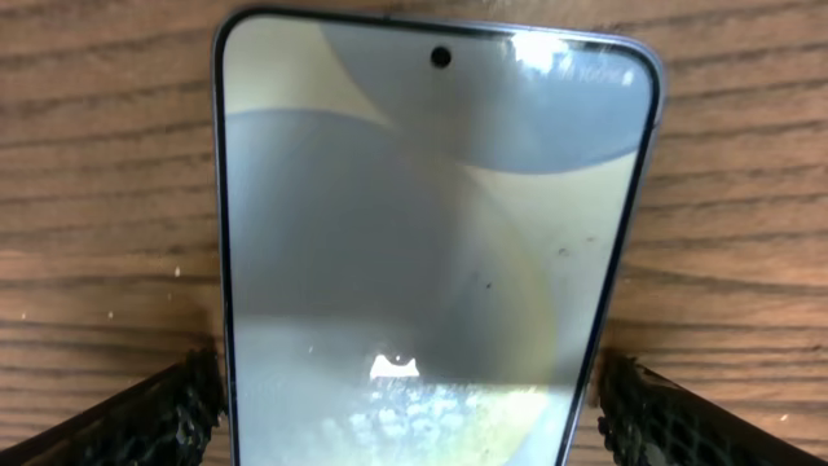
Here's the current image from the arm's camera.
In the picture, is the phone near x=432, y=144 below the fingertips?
no
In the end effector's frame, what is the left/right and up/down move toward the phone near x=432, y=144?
4 mm right, then 53 mm up
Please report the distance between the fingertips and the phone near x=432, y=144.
53 mm
